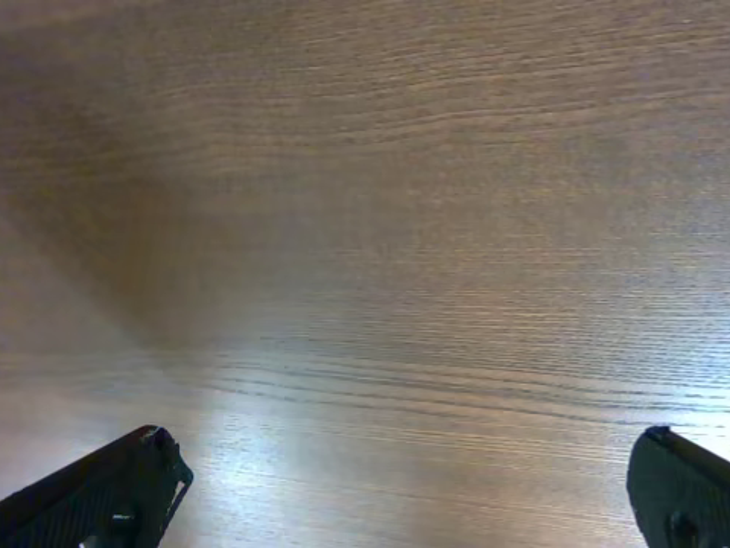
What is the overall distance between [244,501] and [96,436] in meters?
0.145

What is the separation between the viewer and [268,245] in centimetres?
33.2

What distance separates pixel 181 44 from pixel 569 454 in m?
0.352

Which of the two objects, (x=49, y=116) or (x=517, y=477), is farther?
(x=49, y=116)

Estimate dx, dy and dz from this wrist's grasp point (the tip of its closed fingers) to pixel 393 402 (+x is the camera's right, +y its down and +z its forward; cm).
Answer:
(1.3, 5.2, 23.7)

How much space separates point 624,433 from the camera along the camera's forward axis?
284 millimetres

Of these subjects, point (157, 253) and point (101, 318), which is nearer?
point (157, 253)

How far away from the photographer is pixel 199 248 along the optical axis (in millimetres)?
351

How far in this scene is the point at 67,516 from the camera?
7.0cm

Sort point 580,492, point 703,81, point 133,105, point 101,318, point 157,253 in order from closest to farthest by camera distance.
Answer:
point 703,81, point 580,492, point 133,105, point 157,253, point 101,318

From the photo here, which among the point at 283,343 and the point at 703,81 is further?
the point at 283,343

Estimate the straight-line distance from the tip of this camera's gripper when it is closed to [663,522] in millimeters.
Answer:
47

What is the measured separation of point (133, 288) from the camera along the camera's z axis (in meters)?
0.380

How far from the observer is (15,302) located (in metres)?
0.427

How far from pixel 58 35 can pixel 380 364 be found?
307 millimetres

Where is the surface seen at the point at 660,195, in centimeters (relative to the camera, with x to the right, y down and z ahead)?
(15.4, -4.1, 24.5)

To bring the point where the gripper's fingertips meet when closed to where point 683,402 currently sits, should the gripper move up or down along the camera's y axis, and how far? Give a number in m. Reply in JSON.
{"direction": "down", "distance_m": 0.039}

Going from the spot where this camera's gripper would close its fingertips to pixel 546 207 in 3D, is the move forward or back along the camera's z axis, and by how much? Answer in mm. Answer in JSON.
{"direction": "forward", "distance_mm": 171}

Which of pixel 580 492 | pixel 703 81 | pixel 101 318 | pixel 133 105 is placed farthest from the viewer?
pixel 101 318

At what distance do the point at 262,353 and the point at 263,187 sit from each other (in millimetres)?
118

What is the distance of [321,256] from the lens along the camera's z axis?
0.321m

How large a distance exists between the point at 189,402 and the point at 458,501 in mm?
216

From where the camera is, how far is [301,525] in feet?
1.282

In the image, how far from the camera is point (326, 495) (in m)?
0.374

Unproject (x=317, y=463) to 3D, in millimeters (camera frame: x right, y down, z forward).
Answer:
(-35, 140, 368)

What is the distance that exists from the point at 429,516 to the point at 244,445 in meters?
0.150

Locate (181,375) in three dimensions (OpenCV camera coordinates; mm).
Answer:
(-139, 78, 389)
